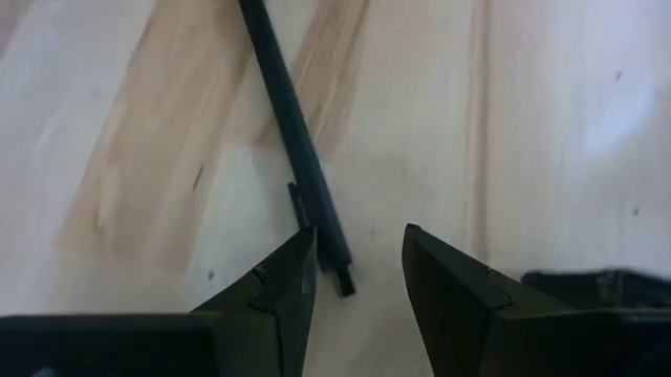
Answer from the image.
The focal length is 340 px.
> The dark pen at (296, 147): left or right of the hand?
Left
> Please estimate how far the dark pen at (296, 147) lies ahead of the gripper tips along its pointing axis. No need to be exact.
3 centimetres
